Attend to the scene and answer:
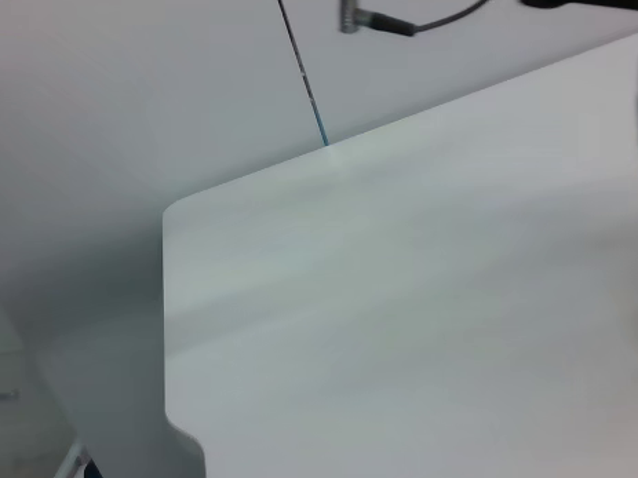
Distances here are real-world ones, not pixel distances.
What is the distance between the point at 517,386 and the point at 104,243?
1.814ft

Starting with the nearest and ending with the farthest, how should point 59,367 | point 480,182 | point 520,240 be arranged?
point 520,240, point 480,182, point 59,367

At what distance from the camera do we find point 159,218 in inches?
35.25

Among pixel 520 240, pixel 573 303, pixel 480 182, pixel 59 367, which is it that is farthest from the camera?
pixel 59 367

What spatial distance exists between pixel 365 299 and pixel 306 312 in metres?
0.05

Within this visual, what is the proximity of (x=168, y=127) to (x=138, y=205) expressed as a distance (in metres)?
0.09

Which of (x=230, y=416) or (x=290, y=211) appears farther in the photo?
(x=290, y=211)

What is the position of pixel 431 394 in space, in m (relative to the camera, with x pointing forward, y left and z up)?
(0.484, -0.066, -0.091)

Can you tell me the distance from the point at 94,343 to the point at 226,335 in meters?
0.39

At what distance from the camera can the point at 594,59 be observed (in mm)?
880

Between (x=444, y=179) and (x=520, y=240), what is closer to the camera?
(x=520, y=240)

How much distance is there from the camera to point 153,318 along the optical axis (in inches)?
37.32

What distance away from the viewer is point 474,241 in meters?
0.63

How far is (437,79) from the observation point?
2.930ft

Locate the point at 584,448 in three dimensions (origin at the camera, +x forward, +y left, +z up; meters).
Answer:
(0.414, -0.131, -0.104)

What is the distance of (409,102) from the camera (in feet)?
2.95

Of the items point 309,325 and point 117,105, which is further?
point 117,105

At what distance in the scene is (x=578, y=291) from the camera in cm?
53.2

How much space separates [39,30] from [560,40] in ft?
1.73

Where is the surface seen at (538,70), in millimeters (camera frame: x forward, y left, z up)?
(905, -233, 179)

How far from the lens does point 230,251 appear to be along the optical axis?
2.430 ft

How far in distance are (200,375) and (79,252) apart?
37.2 centimetres

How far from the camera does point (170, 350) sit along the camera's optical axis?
62.0 cm
